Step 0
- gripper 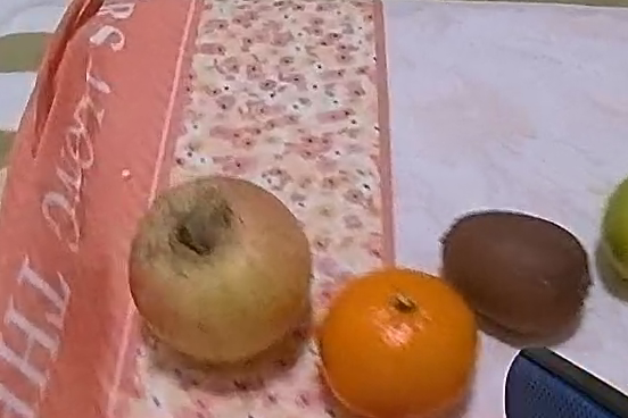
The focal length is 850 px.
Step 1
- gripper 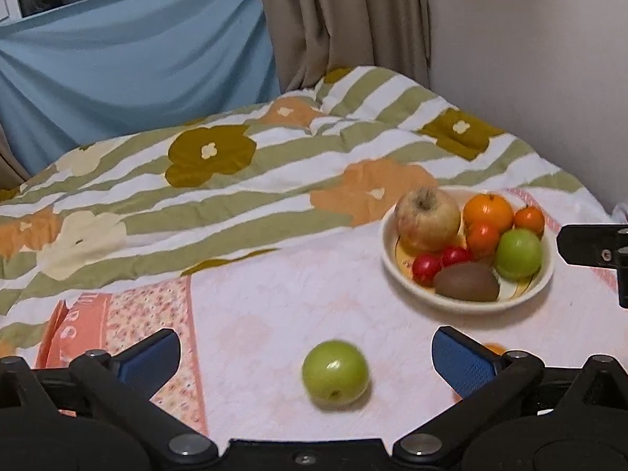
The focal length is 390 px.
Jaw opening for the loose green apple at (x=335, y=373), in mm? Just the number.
53

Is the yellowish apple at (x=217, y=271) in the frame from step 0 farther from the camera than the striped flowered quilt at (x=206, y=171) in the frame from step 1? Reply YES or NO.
NO

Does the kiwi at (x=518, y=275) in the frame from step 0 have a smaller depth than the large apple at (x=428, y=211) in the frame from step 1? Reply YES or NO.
YES

